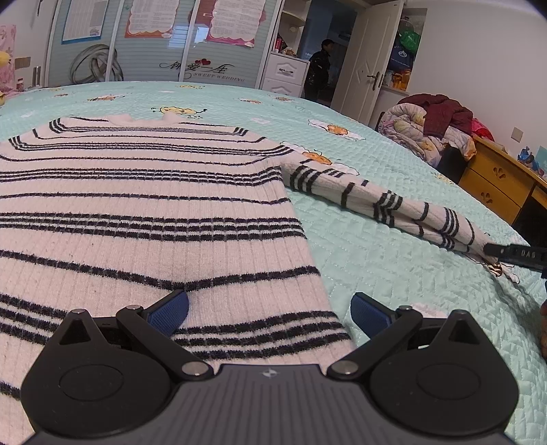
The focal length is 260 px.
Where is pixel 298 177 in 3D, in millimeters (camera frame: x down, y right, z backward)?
(-62, 34, -283)

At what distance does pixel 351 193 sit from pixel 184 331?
0.222 meters

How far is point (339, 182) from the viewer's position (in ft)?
0.893

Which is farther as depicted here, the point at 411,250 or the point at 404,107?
the point at 404,107

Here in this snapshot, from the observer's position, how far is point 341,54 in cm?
269.2

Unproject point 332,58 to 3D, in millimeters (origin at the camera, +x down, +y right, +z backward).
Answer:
(-2301, 848, -2721)

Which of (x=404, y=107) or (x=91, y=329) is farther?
(x=404, y=107)

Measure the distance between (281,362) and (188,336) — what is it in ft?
0.158

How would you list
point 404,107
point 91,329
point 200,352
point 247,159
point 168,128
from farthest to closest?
point 404,107
point 168,128
point 247,159
point 200,352
point 91,329

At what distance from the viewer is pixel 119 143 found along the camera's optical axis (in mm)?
283

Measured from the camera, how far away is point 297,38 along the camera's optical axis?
2.138 m

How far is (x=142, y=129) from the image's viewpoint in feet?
1.135

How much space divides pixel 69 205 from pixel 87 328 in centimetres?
15.2

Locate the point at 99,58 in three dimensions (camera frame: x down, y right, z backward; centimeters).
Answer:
(-147.5, -143.4, -140.6)

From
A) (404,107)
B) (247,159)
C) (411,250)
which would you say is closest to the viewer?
(411,250)

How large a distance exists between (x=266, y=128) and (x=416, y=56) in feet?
7.932

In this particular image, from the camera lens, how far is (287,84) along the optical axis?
203.8cm

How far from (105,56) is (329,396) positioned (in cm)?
247.4

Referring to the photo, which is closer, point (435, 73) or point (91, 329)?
point (91, 329)

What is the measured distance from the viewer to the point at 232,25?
1.593 m

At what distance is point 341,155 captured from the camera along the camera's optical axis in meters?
0.476

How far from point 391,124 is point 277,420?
1728 millimetres

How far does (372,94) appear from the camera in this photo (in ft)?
7.070
